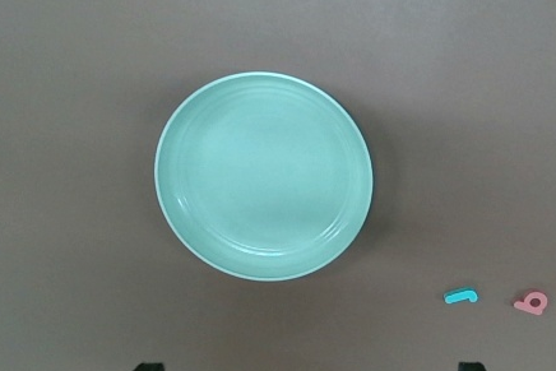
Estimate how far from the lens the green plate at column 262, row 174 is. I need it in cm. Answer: 46.8 cm.
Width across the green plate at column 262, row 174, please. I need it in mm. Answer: 196 mm.
